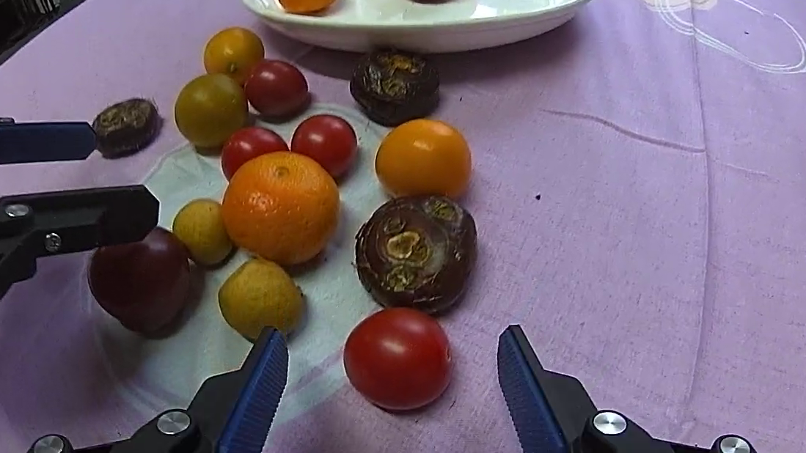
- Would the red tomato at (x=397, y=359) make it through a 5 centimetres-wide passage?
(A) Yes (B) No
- (A)
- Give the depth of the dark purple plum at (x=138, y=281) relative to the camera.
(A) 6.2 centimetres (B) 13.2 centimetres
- (B)
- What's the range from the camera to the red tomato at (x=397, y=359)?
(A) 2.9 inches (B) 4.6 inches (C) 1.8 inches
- (B)
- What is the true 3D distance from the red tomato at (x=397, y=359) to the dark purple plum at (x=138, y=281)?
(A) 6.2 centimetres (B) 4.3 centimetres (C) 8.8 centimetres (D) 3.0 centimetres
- (C)
